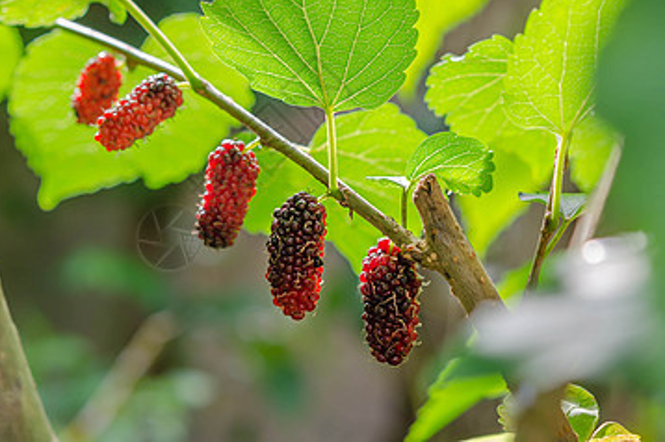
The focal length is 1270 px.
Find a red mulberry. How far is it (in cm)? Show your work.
Position in the image: (296, 255)
Opposite edges: (292, 316), (301, 194)
Apparent size = √((301 - 292)² + (316 - 194)²) = 122 px
Real size ≈ 2.4 cm
Depth = focal length · real size / apparent size = 1270 · 2.4 / 122 = 25.0 cm
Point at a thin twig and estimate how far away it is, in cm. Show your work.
Position in the image: (550, 216)
Opposite edges: (534, 290), (567, 138)
Apparent size = √((567 - 534)² + (290 - 138)²) = 156 px
Real size ≈ 3.1 cm
Depth = focal length · real size / apparent size = 1270 · 3.1 / 156 = 25.2 cm
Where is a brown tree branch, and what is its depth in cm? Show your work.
Position in the image: (257, 127)
Opposite edges: (60, 19), (417, 238)
Apparent size = √((417 - 60)² + (238 - 19)²) = 419 px
Real size ≈ 8.3 cm
Depth = focal length · real size / apparent size = 1270 · 8.3 / 419 = 25.2 cm
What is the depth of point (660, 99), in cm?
15.0
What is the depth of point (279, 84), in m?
0.254
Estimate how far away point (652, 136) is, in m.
0.149
